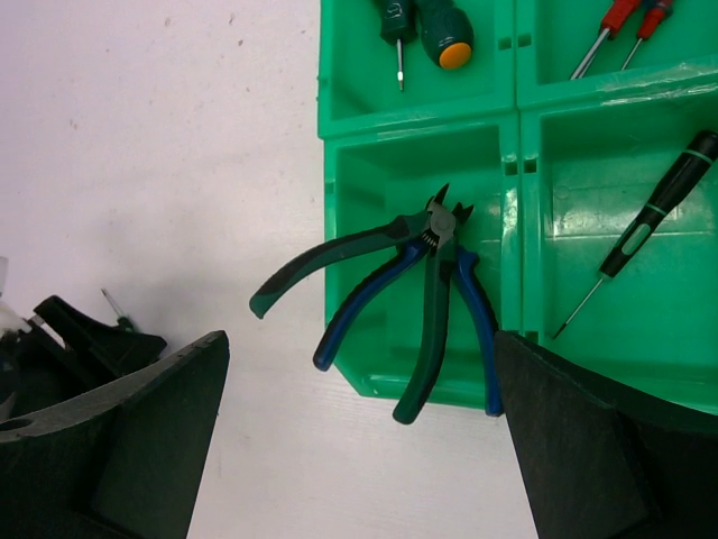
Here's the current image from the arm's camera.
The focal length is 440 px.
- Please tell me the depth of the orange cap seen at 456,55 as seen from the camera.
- It's 0.29 m away.
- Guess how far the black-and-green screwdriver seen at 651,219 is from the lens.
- Maybe 0.26 m.
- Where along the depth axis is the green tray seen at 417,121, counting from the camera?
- Estimated at 0.25 m.
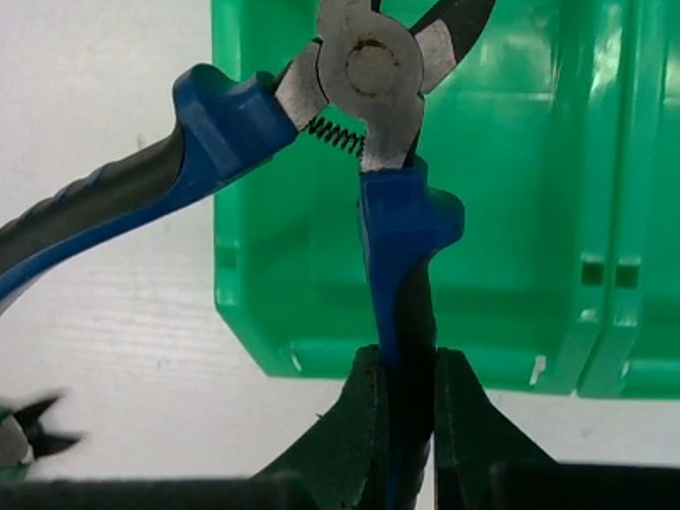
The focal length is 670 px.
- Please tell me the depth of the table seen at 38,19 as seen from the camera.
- It's 0.29 m away.
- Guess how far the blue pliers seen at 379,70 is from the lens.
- Maybe 0.11 m.
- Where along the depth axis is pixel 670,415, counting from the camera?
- Estimated at 0.26 m.
